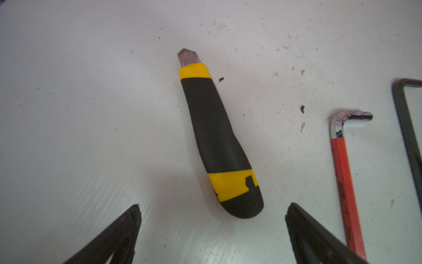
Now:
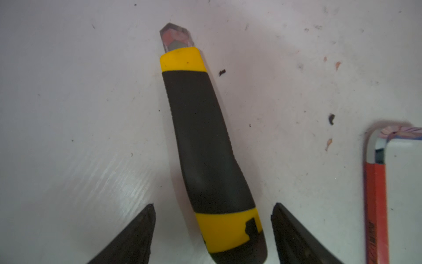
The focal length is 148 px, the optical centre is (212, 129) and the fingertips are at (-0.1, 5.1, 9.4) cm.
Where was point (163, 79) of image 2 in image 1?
[181, 84]
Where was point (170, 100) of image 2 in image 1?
[187, 98]
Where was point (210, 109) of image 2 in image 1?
[215, 102]
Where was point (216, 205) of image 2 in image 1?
[223, 166]
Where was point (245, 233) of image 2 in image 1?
[246, 185]
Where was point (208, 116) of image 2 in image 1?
[214, 106]
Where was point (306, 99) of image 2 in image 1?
[282, 96]
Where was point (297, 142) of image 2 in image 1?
[279, 126]
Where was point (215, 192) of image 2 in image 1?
[222, 157]
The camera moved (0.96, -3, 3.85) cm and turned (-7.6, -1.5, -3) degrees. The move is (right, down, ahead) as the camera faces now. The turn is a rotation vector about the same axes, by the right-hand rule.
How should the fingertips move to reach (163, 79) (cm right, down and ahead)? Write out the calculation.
In image 1: (181, 84)
Lens distortion: small
Corrected for the turn = (181, 84) rotated by (7.6, 1.5, 3) degrees = (187, 60)
Shift in x = 187 - 163 = 24 px
Pixels from centre = 187 - 212 = -25 px
Depth = (focal length * move right - pixels from centre * move ahead) / shift = (148 * 0.96 - (-25) * 3.85) / 24 = (142.08 - (-96.25)) / 24 = 238.33 / 24 = 9.9 cm
Right of the camera ~ -3.3 cm
Down from the camera ~ -3.2 cm
From the fingertips = (right, down, depth) - fingertips = (-3.3, -3.2, 9.9) - (-0.1, 5.1, 9.4) = (-3.2, -8.3, 0.5) cm
Is that point where the fingertips would close? no
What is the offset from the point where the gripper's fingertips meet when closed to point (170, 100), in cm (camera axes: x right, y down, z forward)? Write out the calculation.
In image 1: (187, 98)
Lens distortion: small
Corrected for the turn = (187, 98) rotated by (7.6, 1.5, 3) degrees = (192, 76)
Shift in y = 76 - 100 = -24 px
Pixels from centre = 76 - 129 = -53 px
Depth = (focal length * move down - pixels from centre * move ahead) / shift = (148 * (-3) - (-53) * 3.85) / (-24) = (-444 - (-204.05)) / (-24) = -239.95 / (-24) = 10.0 cm
Right of the camera ~ -2.8 cm
Down from the camera ~ -1.8 cm
From the fingertips = (right, down, depth) - fingertips = (-2.8, -1.8, 10.0) - (-0.1, 5.1, 9.4) = (-2.7, -6.9, 0.6) cm
Is that point where the fingertips would close? no
